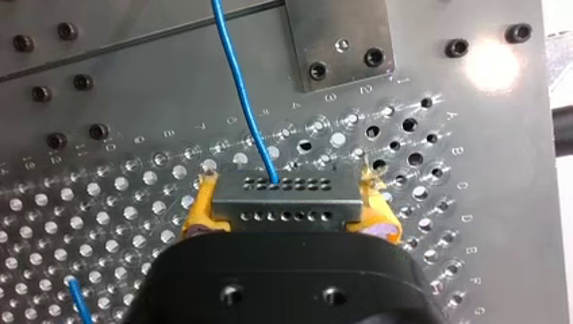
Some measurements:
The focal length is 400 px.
### Work out how far the bolted metal plate seen at [338, 41] is from the camera's viewpoint. Report lengths in mm. Just the number.
219

### Now determine: the grey connector seen at [284, 205] or the surface at [446, 299], which is farther from the camera?
surface at [446, 299]

### Need the camera-distance difference: the surface at [133, 91] minus the surface at [279, 200]. Report lengths in mm. Just the number.
132

### Please determine how far apart the grey connector seen at [284, 205] and the bolted metal plate seen at [338, 41] are. Report lengths in mm. Just the number.
135

### Can you tell how far the surface at [423, 132] is from the camera? Report lengths in mm. Just the number.
227

### Find the depth of the surface at [134, 123]. Report lengths in mm. Just the number.
250

